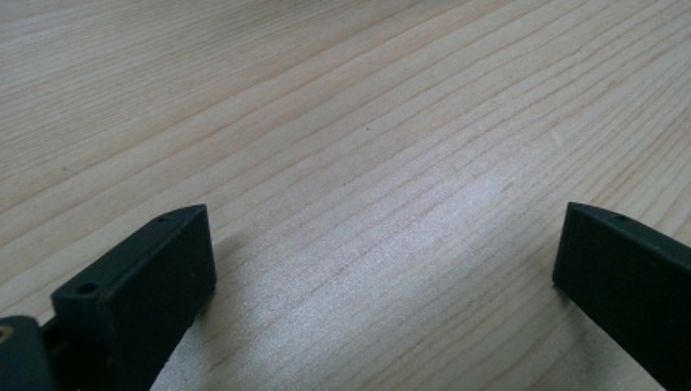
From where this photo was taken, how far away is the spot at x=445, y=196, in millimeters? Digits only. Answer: 149
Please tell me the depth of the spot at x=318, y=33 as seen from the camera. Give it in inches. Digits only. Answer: 8
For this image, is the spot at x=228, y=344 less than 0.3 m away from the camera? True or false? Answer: True.
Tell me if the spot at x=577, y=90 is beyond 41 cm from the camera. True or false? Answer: False.
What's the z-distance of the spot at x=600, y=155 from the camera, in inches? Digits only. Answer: 6
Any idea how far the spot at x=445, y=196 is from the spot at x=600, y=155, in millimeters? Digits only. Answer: 76
